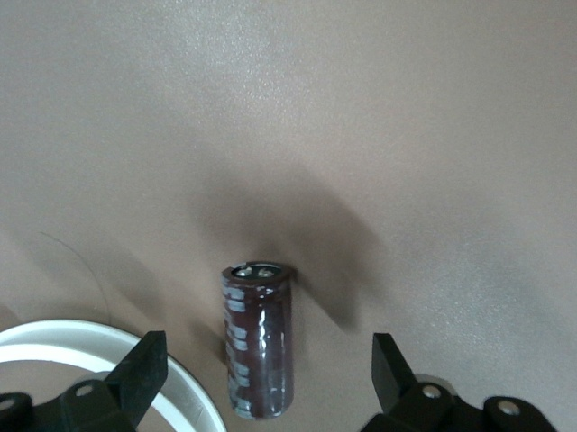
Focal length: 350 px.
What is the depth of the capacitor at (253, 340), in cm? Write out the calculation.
Actual size ~ 2.8 cm
Opposite edges: (225, 340), (292, 341)
Apparent size = sqrt((292 - 225)**2 + (341 - 340)**2) = 67 px
Distance = focal length * actual size / apparent size = 350 * 2.8 / 67 = 14.6 cm
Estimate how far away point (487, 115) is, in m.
0.145
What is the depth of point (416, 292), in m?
0.161
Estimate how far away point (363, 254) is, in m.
0.159
